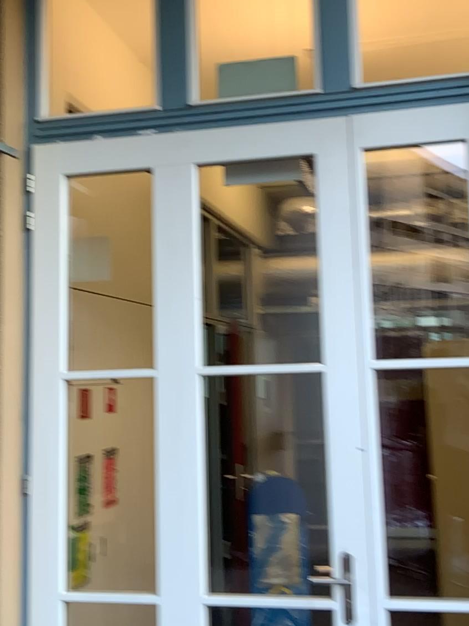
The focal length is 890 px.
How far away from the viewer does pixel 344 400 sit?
3.05 metres

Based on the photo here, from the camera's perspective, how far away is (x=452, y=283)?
3.10 m

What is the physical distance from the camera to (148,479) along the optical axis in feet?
15.4

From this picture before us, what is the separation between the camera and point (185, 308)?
322 cm

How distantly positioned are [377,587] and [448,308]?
0.96 meters

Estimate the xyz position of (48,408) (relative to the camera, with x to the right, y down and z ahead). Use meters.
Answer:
(-0.68, 0.35, 3.28)

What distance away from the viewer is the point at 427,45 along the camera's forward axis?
15.3ft

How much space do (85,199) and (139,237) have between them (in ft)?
1.10

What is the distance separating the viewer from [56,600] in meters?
3.24

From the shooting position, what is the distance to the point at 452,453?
9.92 feet

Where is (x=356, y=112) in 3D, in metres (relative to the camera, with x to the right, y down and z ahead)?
(0.44, -0.72, 3.13)

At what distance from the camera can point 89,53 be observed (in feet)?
13.8

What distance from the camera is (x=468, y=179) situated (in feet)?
9.98

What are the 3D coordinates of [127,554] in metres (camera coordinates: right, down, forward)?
(-0.57, 1.28, 4.83)

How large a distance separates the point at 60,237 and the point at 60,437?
0.76 meters

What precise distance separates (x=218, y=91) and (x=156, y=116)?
26cm
